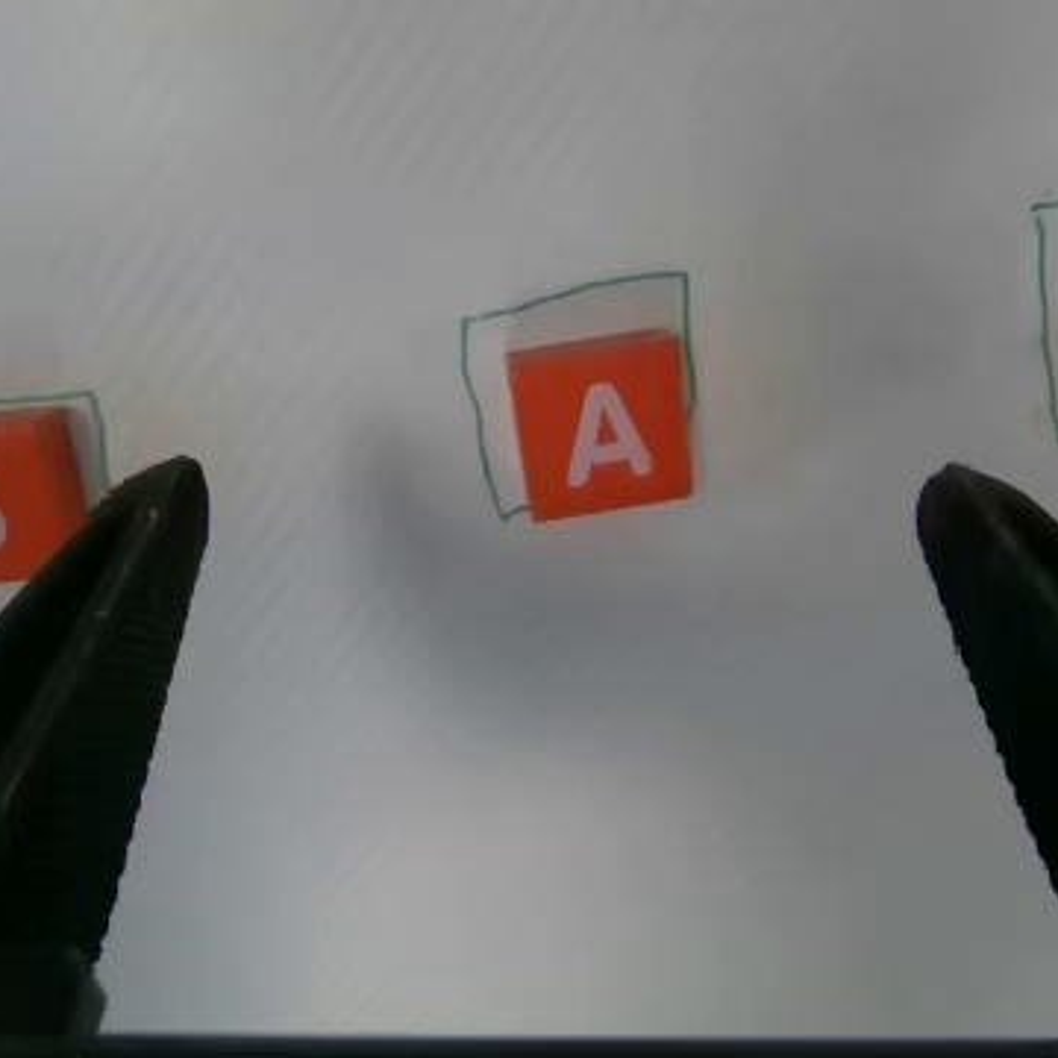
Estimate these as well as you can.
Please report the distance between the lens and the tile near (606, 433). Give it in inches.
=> Approximately 6.6 in.
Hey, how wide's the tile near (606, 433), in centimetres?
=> Approximately 2.9 cm.
